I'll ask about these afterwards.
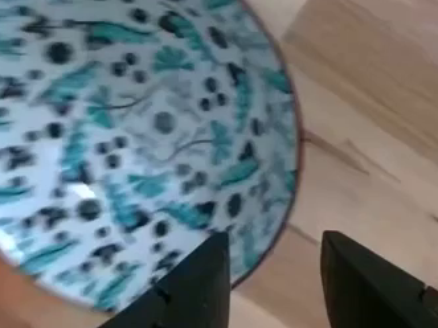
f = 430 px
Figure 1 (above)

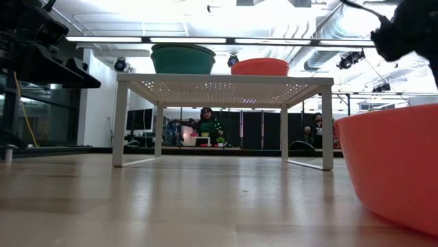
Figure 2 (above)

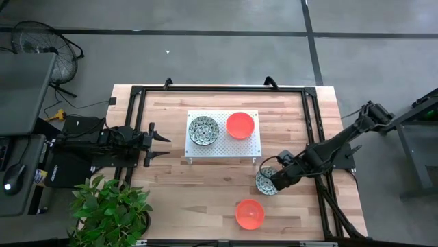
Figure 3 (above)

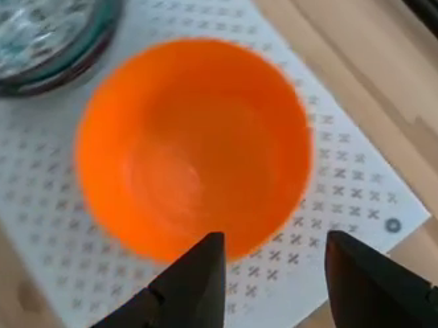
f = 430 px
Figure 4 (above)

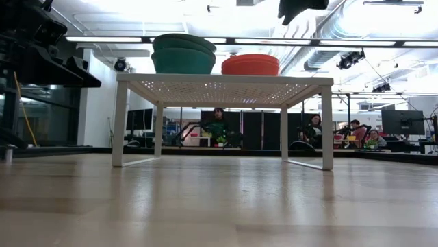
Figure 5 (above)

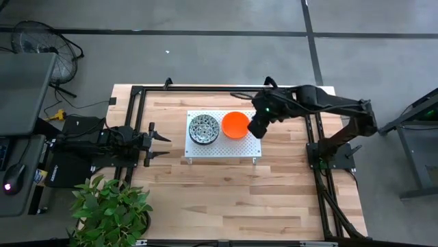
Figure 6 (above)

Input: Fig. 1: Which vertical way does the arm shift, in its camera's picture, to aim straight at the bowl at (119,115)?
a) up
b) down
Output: a) up
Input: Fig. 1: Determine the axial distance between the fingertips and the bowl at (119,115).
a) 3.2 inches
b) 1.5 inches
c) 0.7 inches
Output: a) 3.2 inches
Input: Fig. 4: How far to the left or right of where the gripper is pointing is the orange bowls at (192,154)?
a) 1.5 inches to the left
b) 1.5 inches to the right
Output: a) 1.5 inches to the left
